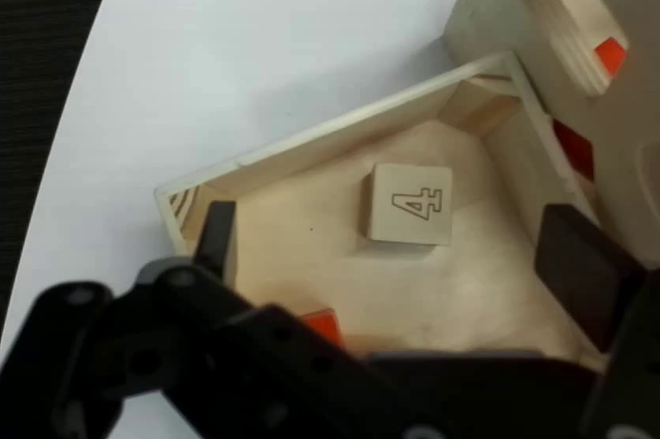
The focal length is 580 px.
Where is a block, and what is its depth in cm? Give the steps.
Position in the image: (409, 188)
Edges: (370, 201), (450, 207)
Size in the image = √((450 − 370)² + (207 − 201)²) = 80 px
Actual size ≈ 3.2 cm
Distance from the camera = focal length × actual size ÷ size in the image = 580 × 3.2 ÷ 80 = 23.2 cm
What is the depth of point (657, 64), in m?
0.13
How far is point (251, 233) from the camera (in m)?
0.26
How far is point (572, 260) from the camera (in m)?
0.14
